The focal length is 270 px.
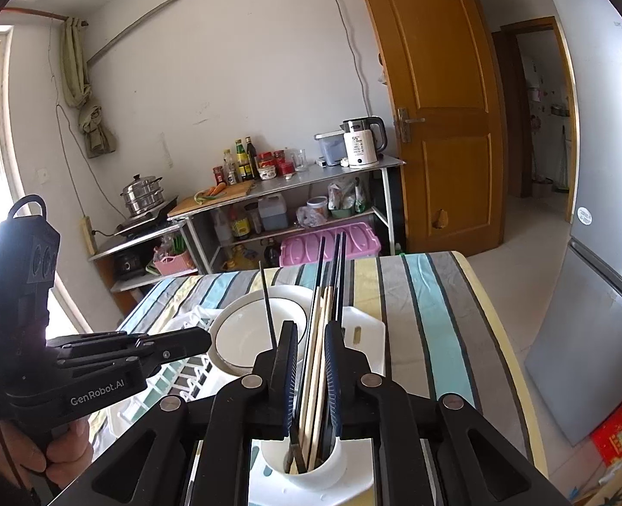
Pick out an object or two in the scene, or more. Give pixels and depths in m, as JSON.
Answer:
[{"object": "white cup", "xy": [311, 465], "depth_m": 0.159}]

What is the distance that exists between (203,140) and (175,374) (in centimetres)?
151.7

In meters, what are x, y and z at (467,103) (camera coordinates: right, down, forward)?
(0.887, -0.856, 1.147)

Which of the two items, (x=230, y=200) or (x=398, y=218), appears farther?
(x=398, y=218)

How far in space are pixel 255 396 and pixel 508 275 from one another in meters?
1.799

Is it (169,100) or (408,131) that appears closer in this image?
(408,131)

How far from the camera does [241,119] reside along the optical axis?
1445 mm

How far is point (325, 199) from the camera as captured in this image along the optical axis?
64.53 inches

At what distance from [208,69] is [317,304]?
1715 mm

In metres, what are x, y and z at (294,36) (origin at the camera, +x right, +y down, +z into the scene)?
(-0.097, -1.331, 1.226)

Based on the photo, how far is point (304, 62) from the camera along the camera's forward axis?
1.314 metres

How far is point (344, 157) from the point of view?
51.21 inches

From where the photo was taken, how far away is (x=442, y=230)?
4.936 ft

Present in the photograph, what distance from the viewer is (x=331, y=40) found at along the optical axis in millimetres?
1254

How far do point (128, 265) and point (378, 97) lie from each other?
1.906 metres

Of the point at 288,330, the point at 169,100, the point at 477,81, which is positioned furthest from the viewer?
the point at 169,100

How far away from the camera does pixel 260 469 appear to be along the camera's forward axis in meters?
0.203

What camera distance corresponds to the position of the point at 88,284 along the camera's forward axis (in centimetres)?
116.9
